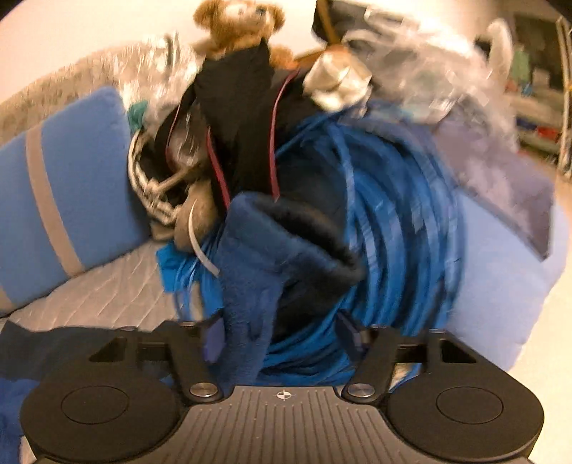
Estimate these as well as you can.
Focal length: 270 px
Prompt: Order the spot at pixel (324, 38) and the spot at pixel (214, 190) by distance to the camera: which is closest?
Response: the spot at pixel (214, 190)

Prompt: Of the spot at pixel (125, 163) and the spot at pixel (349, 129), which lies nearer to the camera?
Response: the spot at pixel (349, 129)

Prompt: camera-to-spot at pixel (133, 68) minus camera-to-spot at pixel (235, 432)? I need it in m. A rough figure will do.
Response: about 0.38 metres

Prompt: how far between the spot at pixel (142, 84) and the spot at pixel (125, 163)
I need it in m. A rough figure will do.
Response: about 0.23 metres

